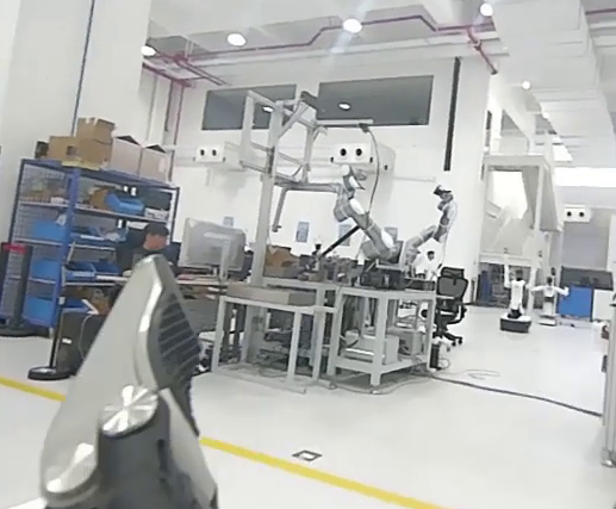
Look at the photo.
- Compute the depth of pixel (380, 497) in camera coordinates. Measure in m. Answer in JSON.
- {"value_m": 2.37}
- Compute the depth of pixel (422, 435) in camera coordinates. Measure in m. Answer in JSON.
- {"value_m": 3.13}
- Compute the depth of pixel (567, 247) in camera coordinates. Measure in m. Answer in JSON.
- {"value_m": 6.53}
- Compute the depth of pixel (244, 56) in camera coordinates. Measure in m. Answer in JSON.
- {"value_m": 7.56}
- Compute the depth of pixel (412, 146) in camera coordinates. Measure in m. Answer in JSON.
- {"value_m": 6.92}
